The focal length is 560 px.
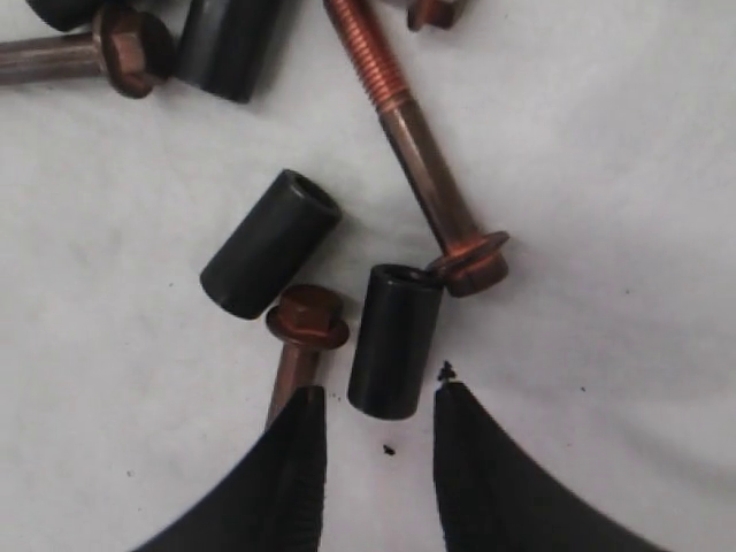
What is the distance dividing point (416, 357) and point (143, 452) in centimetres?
8.6

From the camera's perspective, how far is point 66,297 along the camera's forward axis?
6.02 inches

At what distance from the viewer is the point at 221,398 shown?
0.155m

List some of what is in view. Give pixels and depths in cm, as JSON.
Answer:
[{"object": "long bolt", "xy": [414, 143], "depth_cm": 12.5}, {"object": "black sleeve", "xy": [393, 334], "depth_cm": 12.9}]

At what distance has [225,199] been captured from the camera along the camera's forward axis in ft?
0.471

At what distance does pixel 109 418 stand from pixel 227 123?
0.089m

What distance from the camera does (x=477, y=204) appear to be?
0.451 ft

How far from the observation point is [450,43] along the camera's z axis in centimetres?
13.1

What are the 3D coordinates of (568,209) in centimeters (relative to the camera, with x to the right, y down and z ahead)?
(4.7, -1.0, 13.6)

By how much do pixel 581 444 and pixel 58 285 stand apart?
14.4 centimetres

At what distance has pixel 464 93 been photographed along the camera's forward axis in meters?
0.133

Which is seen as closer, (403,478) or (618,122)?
(618,122)

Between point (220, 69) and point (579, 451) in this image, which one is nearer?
point (220, 69)

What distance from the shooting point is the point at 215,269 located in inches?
5.14

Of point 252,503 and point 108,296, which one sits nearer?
point 252,503

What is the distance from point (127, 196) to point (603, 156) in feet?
0.386

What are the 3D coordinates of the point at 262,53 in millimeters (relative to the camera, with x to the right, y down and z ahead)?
(-24, -43, 124)

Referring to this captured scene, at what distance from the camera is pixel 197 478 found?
161 millimetres
